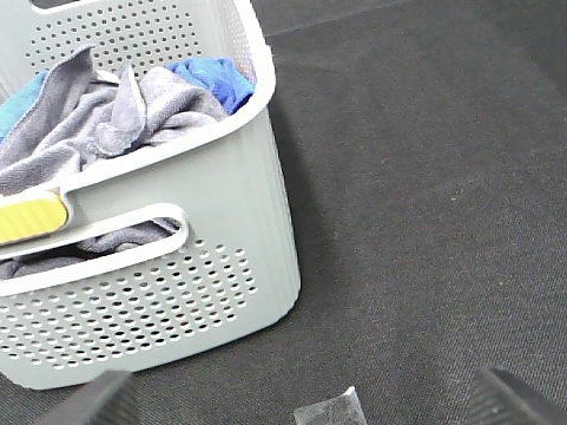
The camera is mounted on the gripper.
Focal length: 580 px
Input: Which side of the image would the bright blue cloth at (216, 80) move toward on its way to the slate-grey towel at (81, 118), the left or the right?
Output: left
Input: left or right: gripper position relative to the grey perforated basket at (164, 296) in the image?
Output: right
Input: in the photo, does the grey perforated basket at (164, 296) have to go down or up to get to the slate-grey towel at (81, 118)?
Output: up
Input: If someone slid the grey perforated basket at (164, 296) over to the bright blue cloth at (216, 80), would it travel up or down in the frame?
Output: up
